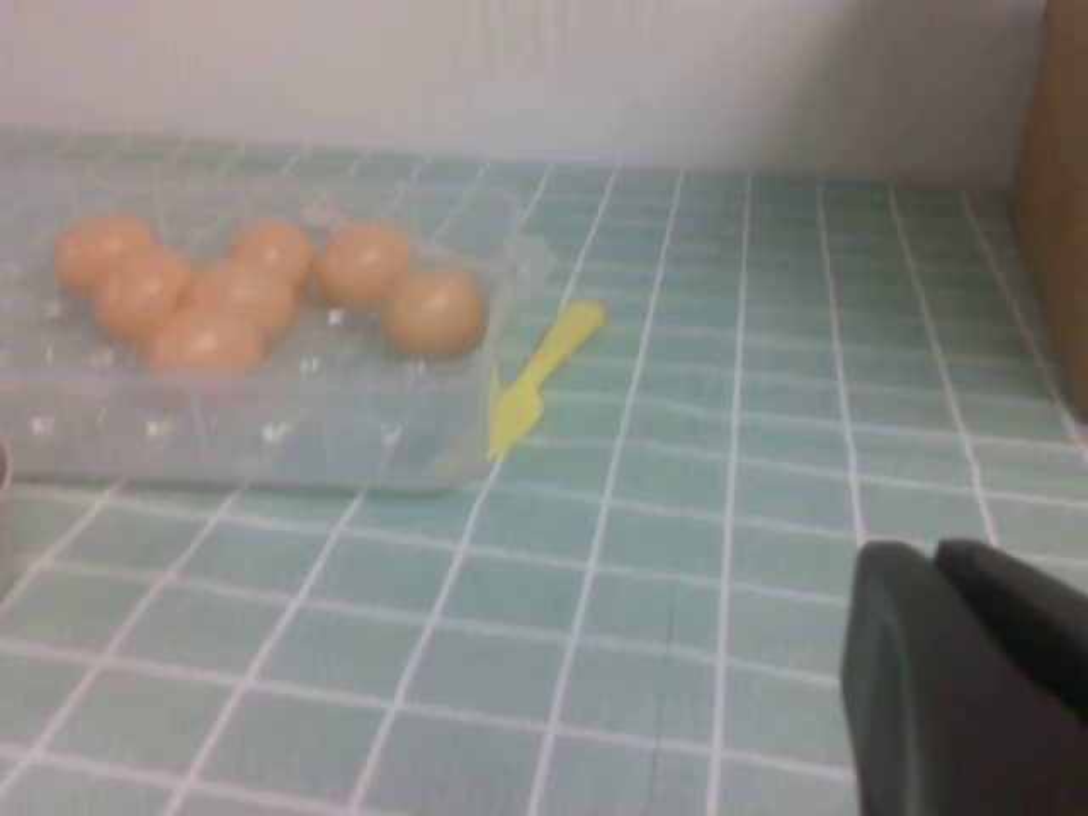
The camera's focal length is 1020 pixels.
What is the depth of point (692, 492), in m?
0.401
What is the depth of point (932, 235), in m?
0.627
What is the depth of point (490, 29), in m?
0.706
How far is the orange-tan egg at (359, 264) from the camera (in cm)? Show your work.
Physical span ≈ 4.7 cm
Opposite edges: (330, 296), (393, 229)
Span in pixels = sqrt((393 - 330)^2 + (296 - 229)^2) = 92 px
Depth = focal length * physical span / span in pixels = 1020 * 4.7 / 92 = 52.1 cm
